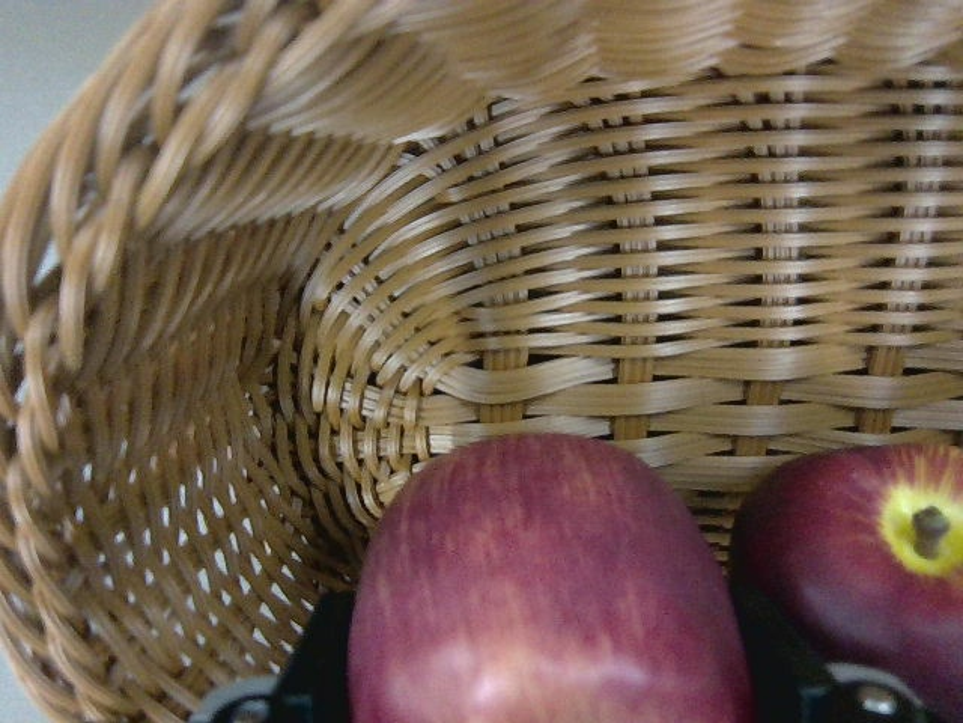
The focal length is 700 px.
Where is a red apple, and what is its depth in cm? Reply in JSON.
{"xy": [543, 583], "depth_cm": 11.8}
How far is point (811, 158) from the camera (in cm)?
15.6
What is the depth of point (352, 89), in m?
0.109
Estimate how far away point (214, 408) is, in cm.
15.6
